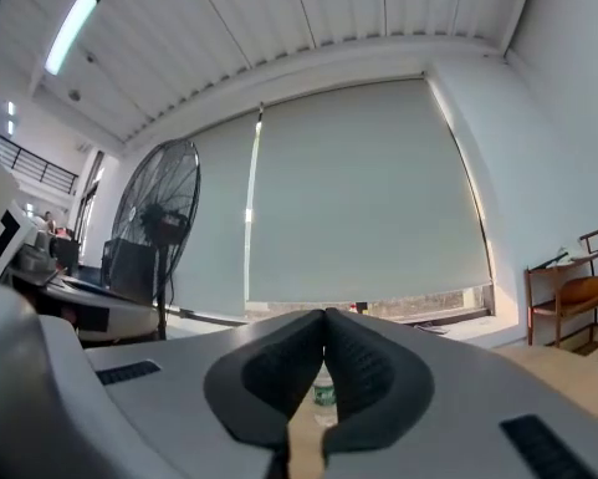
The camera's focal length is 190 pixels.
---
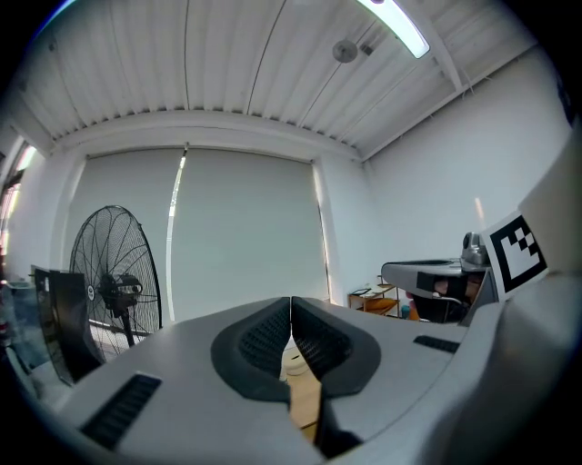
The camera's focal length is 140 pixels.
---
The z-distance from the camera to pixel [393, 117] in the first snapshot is 139cm.
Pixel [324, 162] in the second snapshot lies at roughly 206cm from the camera.
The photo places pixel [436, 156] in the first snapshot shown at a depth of 121cm.
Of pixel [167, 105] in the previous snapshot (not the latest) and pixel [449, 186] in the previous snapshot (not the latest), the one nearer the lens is pixel [449, 186] in the previous snapshot (not the latest).
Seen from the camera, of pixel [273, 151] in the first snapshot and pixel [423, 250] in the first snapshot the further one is pixel [273, 151] in the first snapshot.
